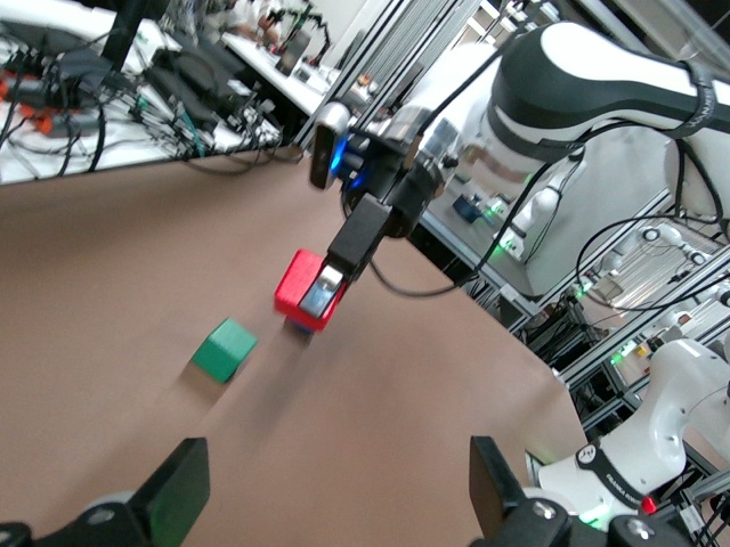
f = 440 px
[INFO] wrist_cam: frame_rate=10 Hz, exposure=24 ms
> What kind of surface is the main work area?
A plain brown tabletop
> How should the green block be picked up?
Line the fingers up with two opposite sides of the block and close them gently.
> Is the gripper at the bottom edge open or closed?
Open
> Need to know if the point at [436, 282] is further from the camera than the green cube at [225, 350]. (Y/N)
Y
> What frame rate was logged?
10 Hz
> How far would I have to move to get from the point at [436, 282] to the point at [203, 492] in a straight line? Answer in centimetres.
133 cm
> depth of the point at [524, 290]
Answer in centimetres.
237 cm
